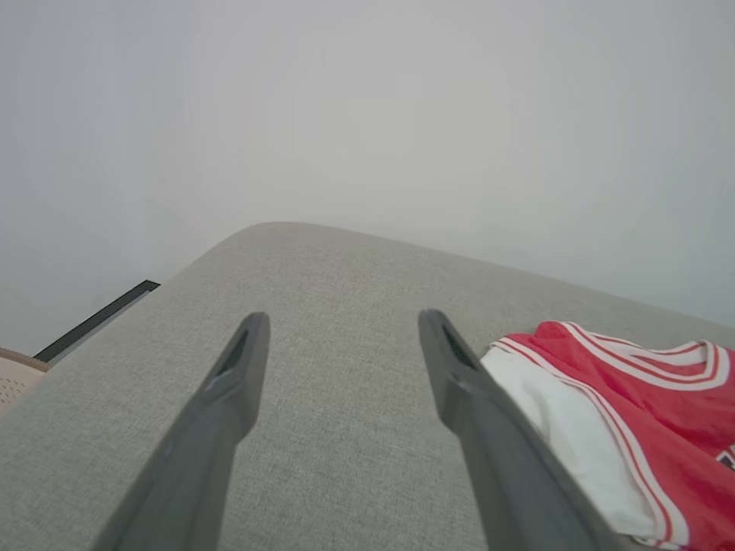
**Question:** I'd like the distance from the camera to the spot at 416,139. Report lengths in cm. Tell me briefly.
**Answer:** Depth: 58.7 cm.

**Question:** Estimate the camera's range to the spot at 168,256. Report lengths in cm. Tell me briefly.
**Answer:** Looks like 84.2 cm.

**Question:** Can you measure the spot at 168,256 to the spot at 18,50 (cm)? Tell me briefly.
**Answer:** About 45.4 cm.

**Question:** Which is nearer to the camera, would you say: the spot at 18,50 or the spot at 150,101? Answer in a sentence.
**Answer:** The spot at 18,50 is nearer.

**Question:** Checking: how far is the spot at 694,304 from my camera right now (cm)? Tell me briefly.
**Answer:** Approximately 62.0 cm.

